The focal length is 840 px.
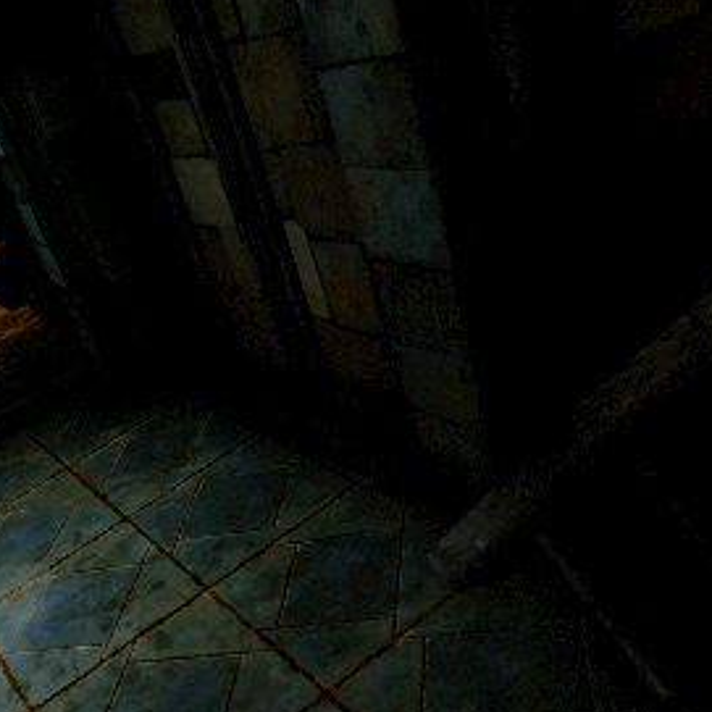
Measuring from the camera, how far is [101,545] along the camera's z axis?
4.27 meters

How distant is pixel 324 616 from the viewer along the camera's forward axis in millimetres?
3393

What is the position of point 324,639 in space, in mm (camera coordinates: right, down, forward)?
(-134, 1154, 3271)

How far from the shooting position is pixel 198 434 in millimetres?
5075

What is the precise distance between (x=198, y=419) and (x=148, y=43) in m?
2.15

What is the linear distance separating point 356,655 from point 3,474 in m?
3.23

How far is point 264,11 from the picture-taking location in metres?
3.52

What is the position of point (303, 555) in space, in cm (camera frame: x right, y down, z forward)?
(-25, 93, 378)

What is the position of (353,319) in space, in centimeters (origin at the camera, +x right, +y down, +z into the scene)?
(-4, -15, 411)

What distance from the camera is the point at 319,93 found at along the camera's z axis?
11.5 feet

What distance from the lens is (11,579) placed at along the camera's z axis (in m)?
4.20

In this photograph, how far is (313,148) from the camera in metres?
3.70

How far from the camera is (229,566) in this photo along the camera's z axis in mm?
3843

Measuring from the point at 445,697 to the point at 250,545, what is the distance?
1372 millimetres

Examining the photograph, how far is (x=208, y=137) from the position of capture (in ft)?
13.9
